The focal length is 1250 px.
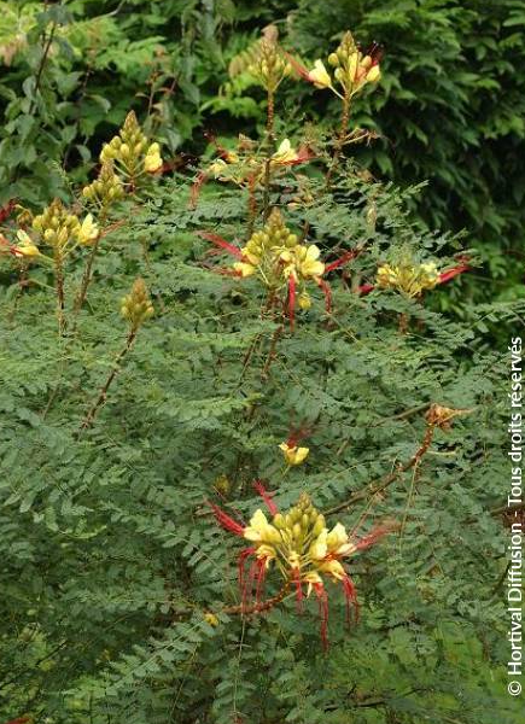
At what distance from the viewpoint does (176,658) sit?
2.07 m

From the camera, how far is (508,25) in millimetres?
6390

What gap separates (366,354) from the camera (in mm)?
2412

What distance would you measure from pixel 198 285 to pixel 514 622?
912 mm

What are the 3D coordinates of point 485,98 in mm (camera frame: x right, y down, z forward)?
(1143, -1349, 6376)

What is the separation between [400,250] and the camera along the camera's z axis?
8.63ft

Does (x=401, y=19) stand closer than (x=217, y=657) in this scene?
No

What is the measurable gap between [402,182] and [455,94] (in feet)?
1.64

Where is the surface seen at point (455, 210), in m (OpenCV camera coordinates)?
(0.99, -0.77, 6.37)

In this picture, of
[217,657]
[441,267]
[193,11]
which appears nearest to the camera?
[217,657]

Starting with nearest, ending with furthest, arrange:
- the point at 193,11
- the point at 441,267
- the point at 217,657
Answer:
the point at 217,657 < the point at 441,267 < the point at 193,11

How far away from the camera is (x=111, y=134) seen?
6.09m

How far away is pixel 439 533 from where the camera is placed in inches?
88.0

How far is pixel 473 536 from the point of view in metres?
2.28

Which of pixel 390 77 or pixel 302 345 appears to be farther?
pixel 390 77

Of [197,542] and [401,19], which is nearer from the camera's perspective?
[197,542]

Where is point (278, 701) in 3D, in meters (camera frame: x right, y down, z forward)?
(0.03, 0.63, 2.33)

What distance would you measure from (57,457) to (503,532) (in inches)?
32.5

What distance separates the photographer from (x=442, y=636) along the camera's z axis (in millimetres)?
2416

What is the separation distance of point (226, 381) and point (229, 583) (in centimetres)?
47

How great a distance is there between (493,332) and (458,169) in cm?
83

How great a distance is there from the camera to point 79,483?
240 centimetres

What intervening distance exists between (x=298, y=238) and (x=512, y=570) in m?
0.95
